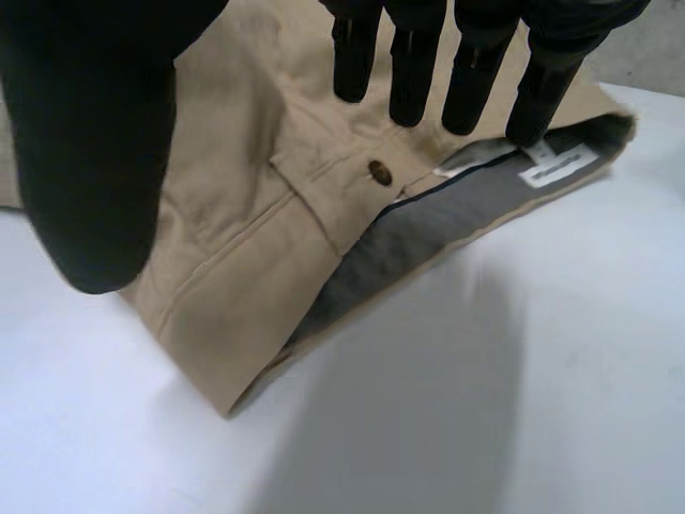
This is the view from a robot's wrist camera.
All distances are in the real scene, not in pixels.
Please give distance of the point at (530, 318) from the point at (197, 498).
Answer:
~15.4 centimeters.
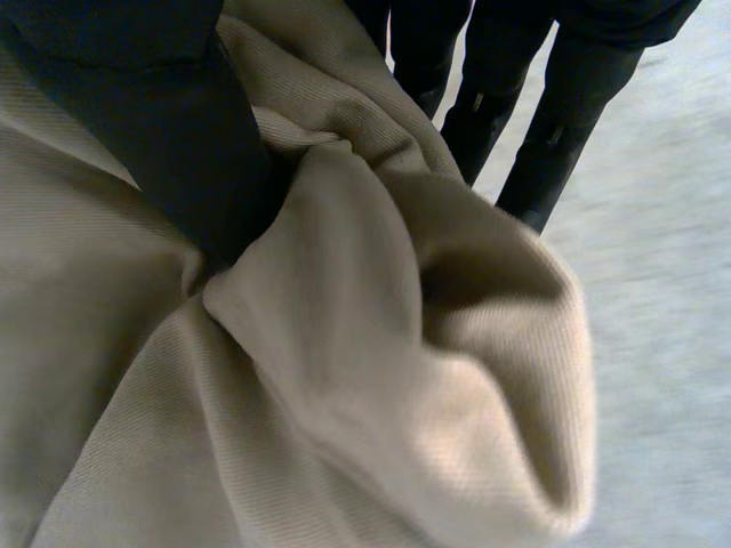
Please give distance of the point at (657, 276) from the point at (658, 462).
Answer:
~20.1 centimeters.
